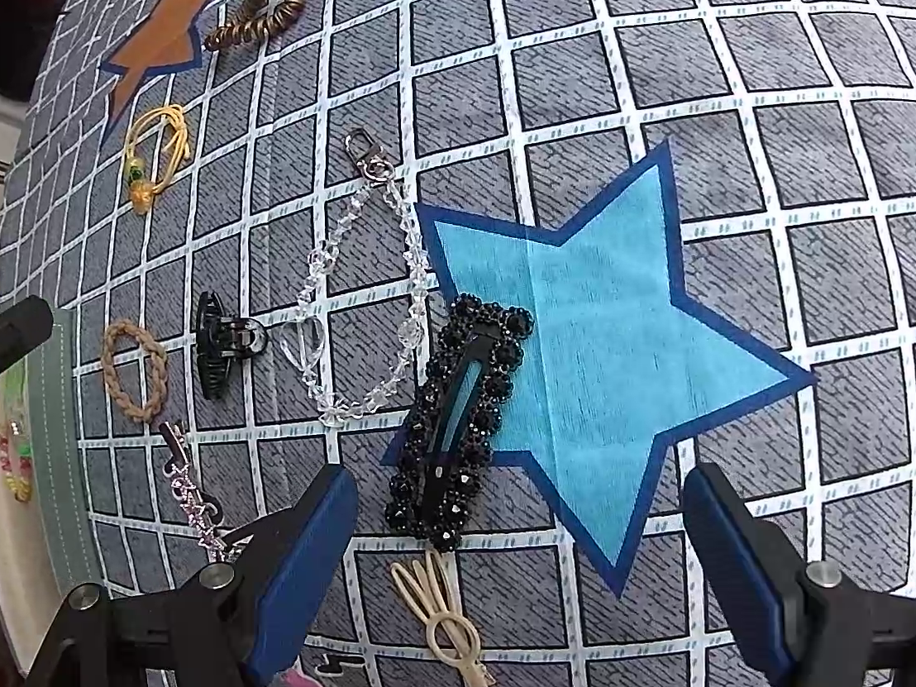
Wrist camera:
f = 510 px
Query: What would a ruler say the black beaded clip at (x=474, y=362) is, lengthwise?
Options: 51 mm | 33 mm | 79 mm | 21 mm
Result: 79 mm
